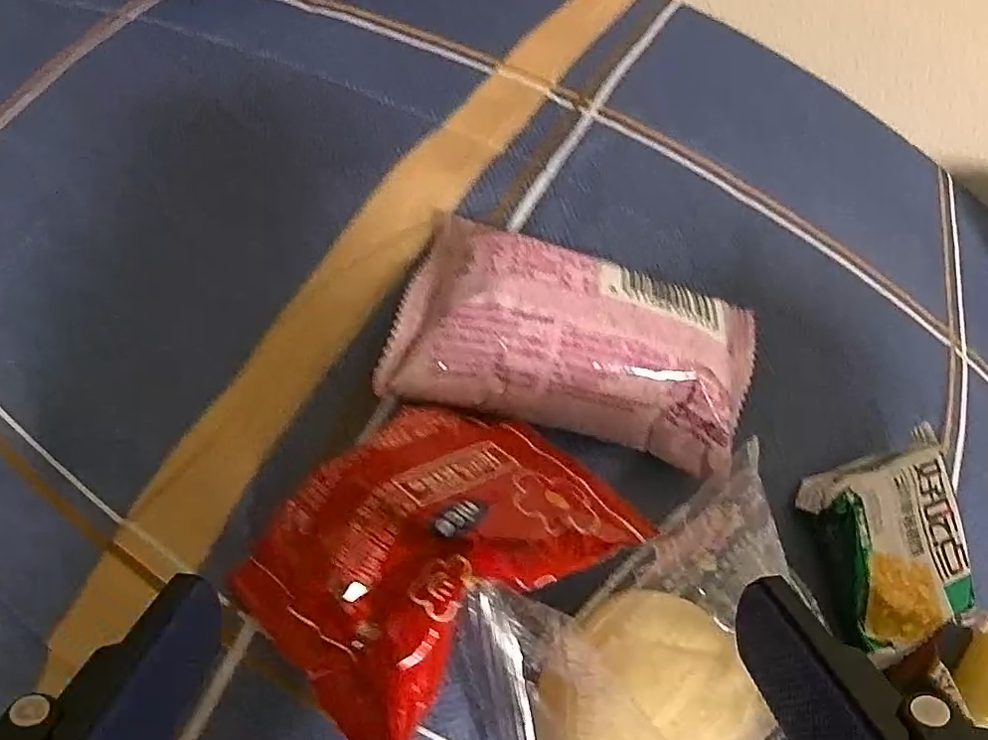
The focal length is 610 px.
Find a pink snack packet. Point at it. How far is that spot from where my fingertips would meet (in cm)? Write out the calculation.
Where the fingertips would meet: pixel (472, 565), depth ~ 13.1 cm
Pink snack packet: pixel (518, 327), depth ~ 14.8 cm
Forward = object depth - fingertip depth = 14.8 - 13.1 = 1.7 cm
Right of the fingertips ~ 1.1 cm
Down from the fingertips ~ -5.4 cm
Total distance = sqrt(forward**2 + right**2 + down**2) = sqrt(1.7**2 + 1.1**2 + (-5.4)**2) = 5.8 cm
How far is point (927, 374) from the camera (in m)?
0.20
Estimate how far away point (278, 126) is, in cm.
20.5
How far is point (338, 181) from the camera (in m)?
0.20
